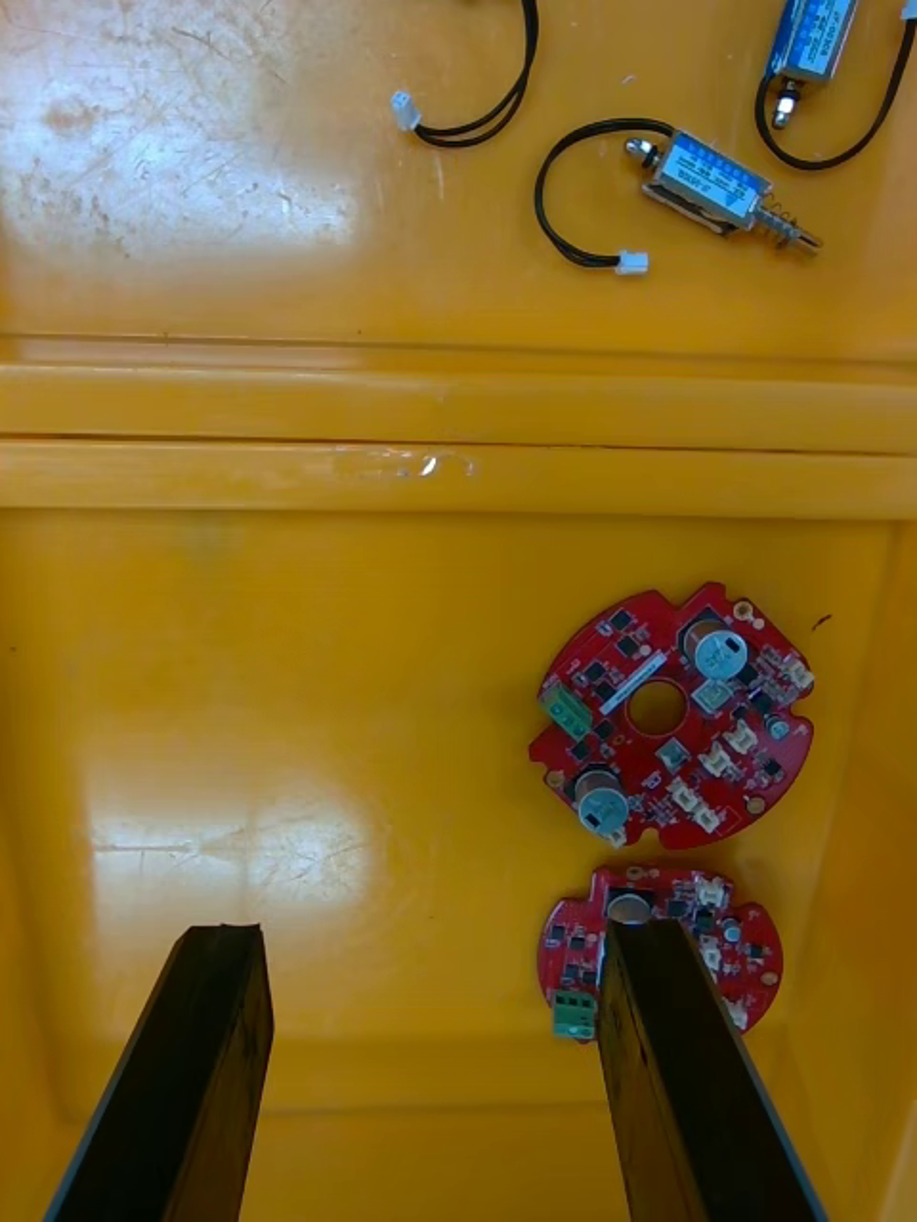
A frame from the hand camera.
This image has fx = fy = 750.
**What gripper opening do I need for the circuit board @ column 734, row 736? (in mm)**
around 88 mm

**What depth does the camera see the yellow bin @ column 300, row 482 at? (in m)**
around 0.166 m

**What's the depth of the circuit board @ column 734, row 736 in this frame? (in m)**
around 0.246 m

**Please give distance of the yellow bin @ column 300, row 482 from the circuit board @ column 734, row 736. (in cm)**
around 16.6 cm

